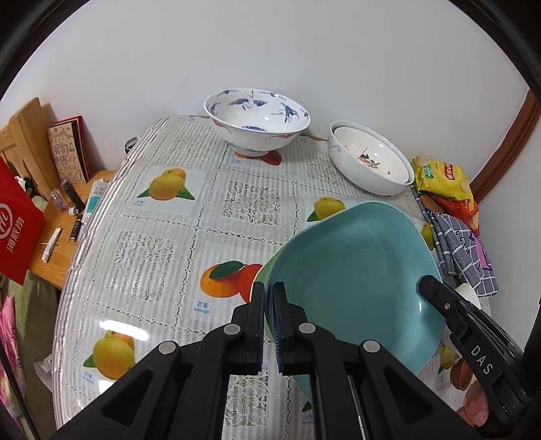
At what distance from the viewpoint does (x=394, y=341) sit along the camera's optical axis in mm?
133

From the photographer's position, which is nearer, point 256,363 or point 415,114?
point 256,363

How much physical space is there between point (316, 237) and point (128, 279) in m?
0.209

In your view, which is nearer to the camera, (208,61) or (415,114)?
(208,61)

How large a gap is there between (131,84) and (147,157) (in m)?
0.235

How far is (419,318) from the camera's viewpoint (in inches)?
5.29

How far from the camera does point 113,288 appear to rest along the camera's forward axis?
188 millimetres

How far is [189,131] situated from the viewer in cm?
35.5

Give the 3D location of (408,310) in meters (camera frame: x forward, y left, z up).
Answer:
(0.140, -0.121, -0.064)

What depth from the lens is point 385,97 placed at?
329 millimetres

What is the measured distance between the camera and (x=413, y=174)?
330 mm

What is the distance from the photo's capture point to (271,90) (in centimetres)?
35.5

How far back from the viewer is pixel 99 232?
216 mm

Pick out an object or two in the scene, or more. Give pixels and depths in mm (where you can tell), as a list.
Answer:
- blue-and-white crane bowl (257, 122): 373 mm
- wooden side table (61, 237)
- teal square plate (351, 281): 150 mm

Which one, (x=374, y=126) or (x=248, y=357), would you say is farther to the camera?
(x=374, y=126)

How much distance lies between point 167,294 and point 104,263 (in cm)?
9.6

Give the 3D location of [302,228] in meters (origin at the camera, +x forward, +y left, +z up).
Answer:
(0.279, -0.047, 0.009)

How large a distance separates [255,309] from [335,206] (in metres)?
0.255
